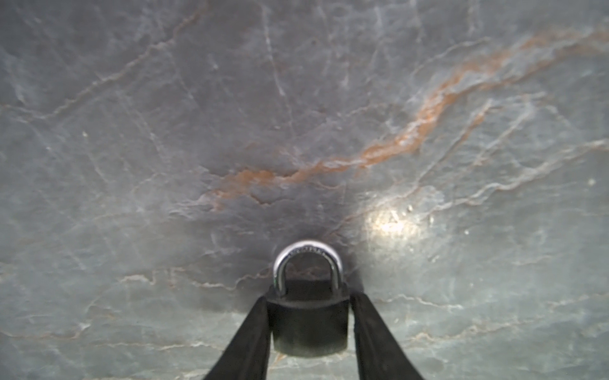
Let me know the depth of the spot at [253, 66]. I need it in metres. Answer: About 0.064 m
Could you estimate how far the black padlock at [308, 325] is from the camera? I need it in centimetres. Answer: About 8.2 cm
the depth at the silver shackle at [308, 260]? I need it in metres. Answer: About 0.089 m
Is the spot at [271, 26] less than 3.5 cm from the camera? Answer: No
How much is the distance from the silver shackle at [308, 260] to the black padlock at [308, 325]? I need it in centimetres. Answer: About 2.2 cm
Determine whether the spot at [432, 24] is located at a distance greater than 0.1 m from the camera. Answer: No
